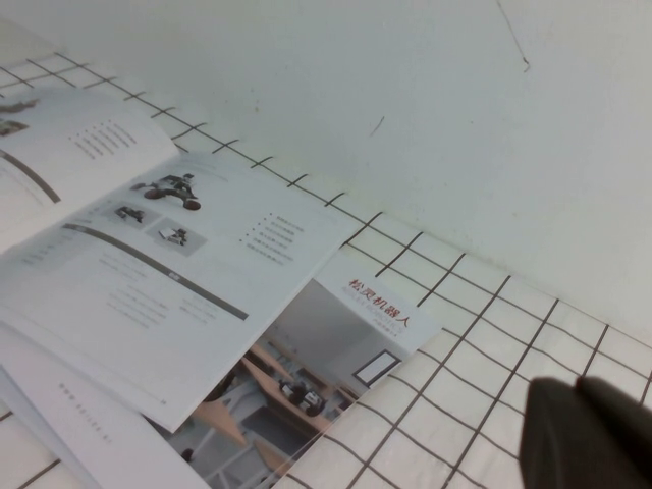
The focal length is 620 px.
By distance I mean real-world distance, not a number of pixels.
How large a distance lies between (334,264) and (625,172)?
9.91 inches

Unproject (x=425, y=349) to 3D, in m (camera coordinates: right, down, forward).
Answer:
(0.082, 0.075, 0.504)

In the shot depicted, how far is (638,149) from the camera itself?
1.608 feet

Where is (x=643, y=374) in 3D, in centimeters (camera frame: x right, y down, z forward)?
(27.5, 10.1, 53.7)

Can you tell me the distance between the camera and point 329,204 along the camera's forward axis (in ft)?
2.128

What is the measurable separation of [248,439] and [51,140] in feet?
1.163

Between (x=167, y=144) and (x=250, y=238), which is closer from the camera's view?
(x=250, y=238)

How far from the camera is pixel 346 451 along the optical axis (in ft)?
1.357

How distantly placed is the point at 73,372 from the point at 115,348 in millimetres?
30

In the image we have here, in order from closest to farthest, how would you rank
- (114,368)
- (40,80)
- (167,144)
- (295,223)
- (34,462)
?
(34,462), (114,368), (295,223), (167,144), (40,80)

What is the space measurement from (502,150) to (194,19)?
36.2 cm

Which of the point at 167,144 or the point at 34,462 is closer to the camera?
the point at 34,462

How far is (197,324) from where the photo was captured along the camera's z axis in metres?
0.457

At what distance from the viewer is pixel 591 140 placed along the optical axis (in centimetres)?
50.7

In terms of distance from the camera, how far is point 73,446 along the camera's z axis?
0.369 meters

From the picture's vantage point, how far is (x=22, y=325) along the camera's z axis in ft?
1.372

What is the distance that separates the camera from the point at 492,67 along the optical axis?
1.709 ft

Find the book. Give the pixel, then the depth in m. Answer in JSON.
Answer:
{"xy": [163, 275], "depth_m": 0.486}
